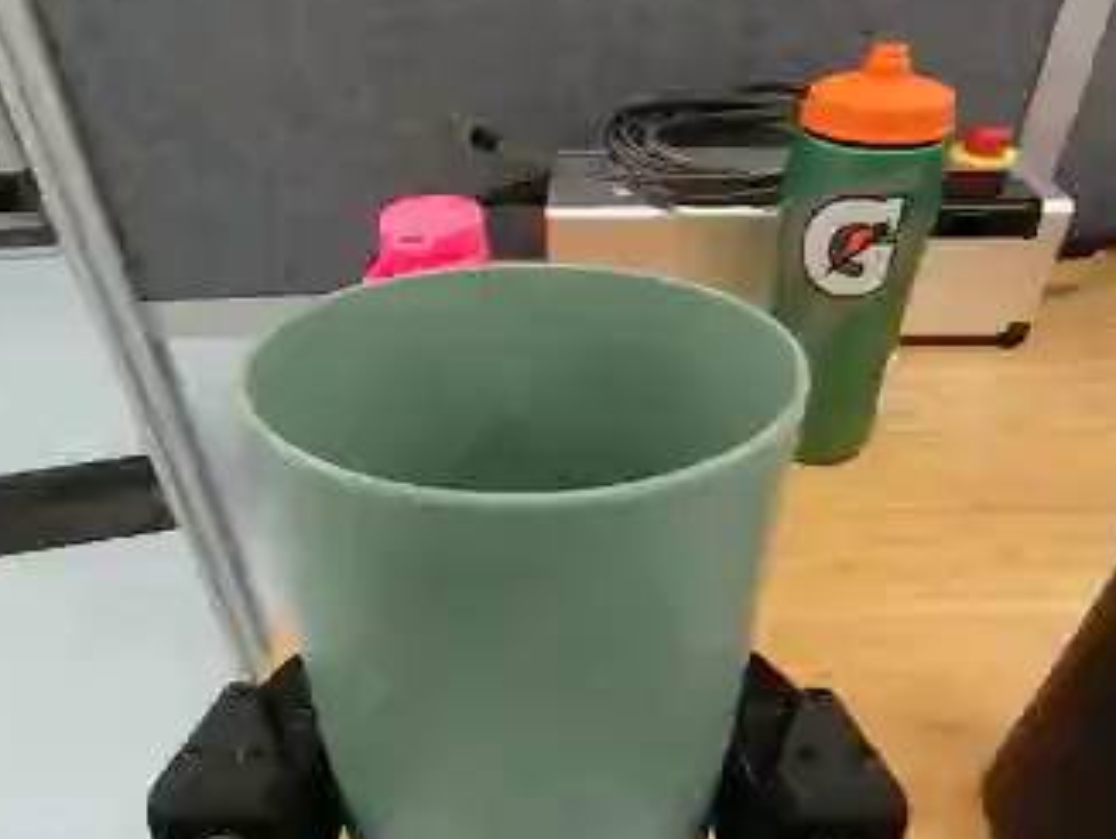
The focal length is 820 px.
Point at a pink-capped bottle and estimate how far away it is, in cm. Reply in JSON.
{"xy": [429, 238], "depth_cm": 35.8}
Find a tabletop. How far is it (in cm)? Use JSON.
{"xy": [946, 638], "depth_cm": 38.9}
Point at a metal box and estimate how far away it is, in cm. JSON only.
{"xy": [662, 238], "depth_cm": 55.5}
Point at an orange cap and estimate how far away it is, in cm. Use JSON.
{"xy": [881, 101], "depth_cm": 37.3}
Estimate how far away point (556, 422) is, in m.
0.153
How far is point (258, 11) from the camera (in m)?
0.658
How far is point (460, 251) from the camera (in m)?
0.366
